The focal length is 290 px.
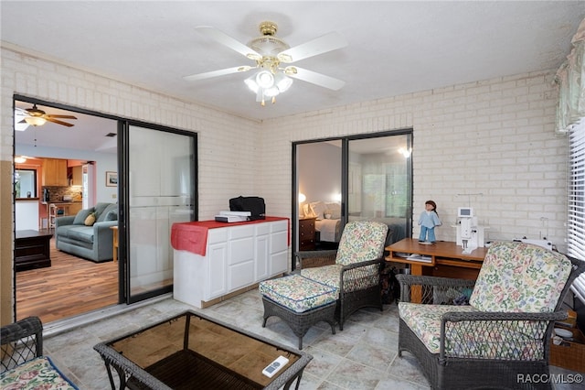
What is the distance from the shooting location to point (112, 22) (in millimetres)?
2100

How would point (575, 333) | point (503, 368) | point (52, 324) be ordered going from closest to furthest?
1. point (503, 368)
2. point (575, 333)
3. point (52, 324)

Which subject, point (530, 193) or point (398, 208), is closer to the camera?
point (530, 193)

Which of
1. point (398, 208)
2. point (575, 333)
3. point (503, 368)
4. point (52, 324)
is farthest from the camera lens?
point (398, 208)

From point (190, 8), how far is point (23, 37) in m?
1.47

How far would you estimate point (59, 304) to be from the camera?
132 inches

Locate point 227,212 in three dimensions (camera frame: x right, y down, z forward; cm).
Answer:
(-85, 23, 382)

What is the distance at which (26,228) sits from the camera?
26.9 feet

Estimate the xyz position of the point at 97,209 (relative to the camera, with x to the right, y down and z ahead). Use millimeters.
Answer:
(-4137, 300, 6250)

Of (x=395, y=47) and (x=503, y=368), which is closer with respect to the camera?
(x=503, y=368)

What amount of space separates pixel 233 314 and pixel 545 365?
2581 mm

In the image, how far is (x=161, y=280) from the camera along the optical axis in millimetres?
3725

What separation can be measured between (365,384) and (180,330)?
1.34 m

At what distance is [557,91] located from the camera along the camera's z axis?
2820 millimetres

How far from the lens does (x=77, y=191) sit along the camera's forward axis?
9555 millimetres

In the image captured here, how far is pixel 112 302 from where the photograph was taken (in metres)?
3.41

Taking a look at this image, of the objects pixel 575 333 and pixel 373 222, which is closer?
pixel 575 333

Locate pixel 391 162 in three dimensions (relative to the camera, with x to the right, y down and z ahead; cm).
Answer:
(131, -43, 390)

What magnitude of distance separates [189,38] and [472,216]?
2979 mm

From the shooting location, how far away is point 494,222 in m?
3.12

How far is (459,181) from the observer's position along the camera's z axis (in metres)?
3.31

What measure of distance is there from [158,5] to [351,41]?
1.41 meters

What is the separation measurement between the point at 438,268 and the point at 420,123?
170 centimetres
